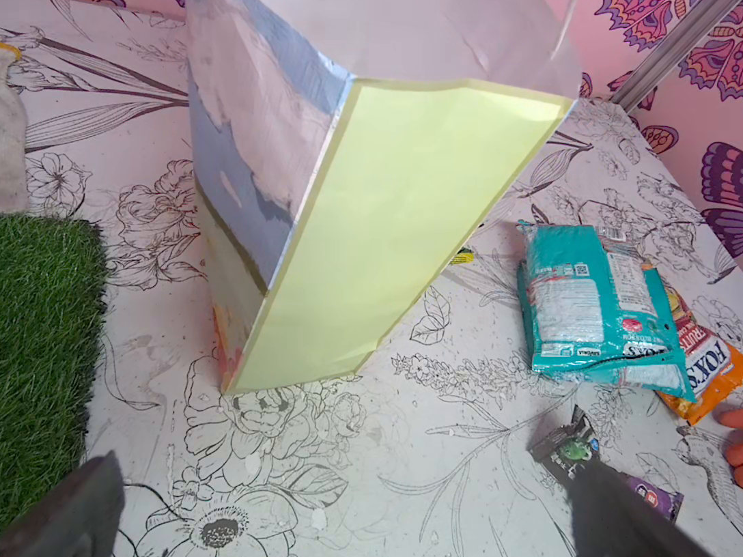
Measure how far the paper bag near column 388, row 221 is from the gripper's fingertips. In centimetres, please. Tell me briefly.

About 14.3 centimetres.

